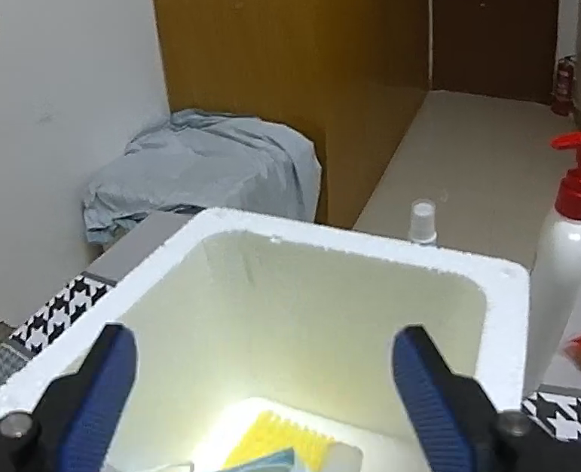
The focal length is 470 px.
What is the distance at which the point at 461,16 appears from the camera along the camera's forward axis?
3.170 metres

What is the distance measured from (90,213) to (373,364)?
116.9cm

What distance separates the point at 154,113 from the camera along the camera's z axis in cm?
152.5

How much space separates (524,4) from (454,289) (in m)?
3.665

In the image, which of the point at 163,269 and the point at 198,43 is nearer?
the point at 163,269

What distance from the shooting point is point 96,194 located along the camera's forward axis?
1.239m

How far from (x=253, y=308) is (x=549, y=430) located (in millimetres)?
241

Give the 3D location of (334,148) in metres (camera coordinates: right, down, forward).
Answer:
(0.149, -0.291, 1.535)

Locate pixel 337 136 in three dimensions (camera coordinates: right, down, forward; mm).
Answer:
(161, -336, 1547)

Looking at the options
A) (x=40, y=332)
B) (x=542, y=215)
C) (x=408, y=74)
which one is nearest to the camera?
(x=40, y=332)

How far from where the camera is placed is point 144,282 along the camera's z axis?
210 mm

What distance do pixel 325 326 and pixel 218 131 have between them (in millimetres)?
1268

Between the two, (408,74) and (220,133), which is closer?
(220,133)

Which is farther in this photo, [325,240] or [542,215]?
[542,215]

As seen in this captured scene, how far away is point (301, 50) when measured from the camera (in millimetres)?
1288

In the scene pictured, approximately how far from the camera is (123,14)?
50.08 inches

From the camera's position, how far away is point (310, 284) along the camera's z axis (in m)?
0.242

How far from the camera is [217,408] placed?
0.283 m

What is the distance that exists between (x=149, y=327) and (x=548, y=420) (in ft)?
0.961

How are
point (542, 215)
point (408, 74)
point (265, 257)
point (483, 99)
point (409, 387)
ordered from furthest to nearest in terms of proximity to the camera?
1. point (483, 99)
2. point (408, 74)
3. point (542, 215)
4. point (265, 257)
5. point (409, 387)

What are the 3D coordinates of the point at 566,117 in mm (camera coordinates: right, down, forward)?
(2116, -866, 2986)

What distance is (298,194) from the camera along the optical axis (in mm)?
1388

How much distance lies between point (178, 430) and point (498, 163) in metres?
2.507
